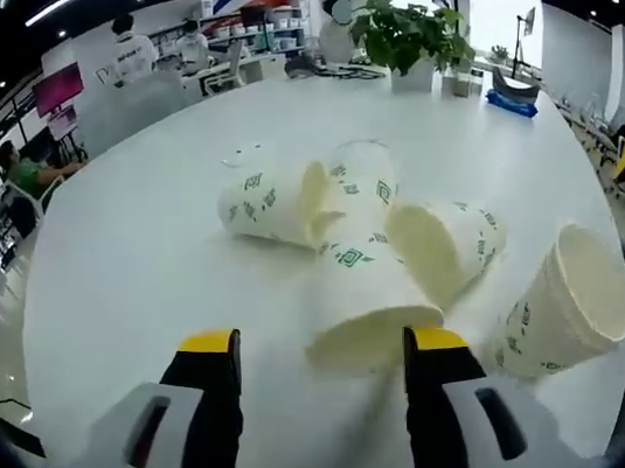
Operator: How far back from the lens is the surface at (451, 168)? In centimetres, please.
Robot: 28.6 centimetres.
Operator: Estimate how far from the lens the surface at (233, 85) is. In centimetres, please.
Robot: 211.7 centimetres.
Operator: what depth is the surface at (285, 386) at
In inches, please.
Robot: 5.4 inches.
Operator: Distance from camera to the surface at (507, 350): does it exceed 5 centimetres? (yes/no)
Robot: Yes.
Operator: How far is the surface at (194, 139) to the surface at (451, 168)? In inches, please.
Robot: 19.2 inches.
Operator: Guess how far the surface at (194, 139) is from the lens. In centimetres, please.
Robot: 45.8 centimetres.
